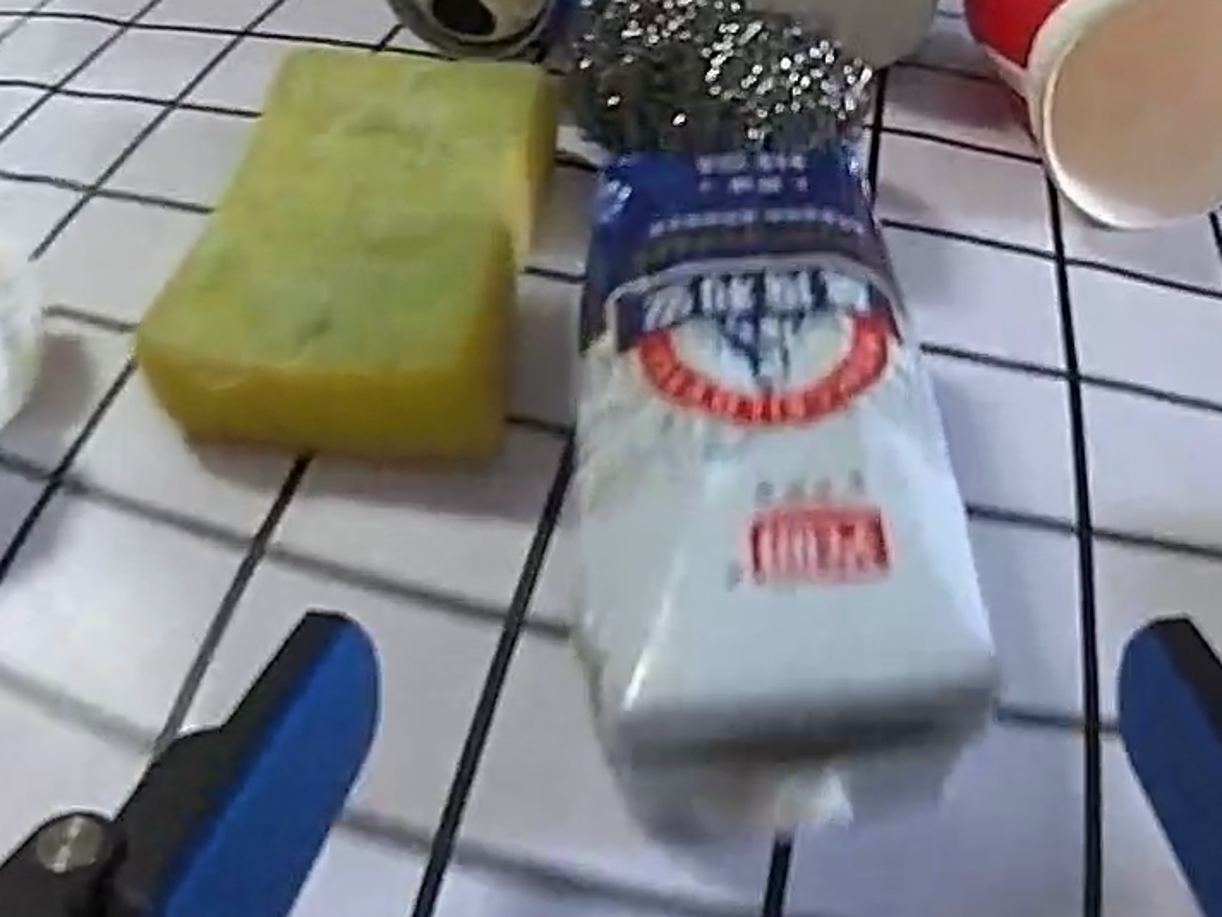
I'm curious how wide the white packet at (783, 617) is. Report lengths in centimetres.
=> Around 4.8 centimeters, I'd say.
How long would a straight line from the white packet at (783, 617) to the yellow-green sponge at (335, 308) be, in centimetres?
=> approx 9.8 centimeters
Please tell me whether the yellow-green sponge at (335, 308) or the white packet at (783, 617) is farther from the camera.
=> The yellow-green sponge, I'd say.
